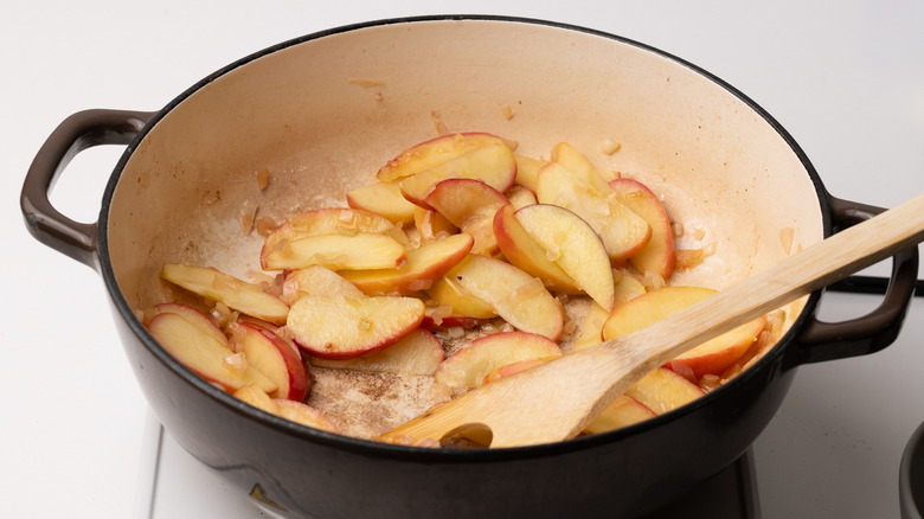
How long does the cast iron pot rim measure from end to end? Give it in centimetres. A rough figure will do. about 25 cm
The apple slice with red skin at (672,305) width? Give it in centimetres. A rough figure will do. about 4 cm
Which is at less depth: the apple slice with red skin at (672,305) or the pot handle at (871,322)? the pot handle
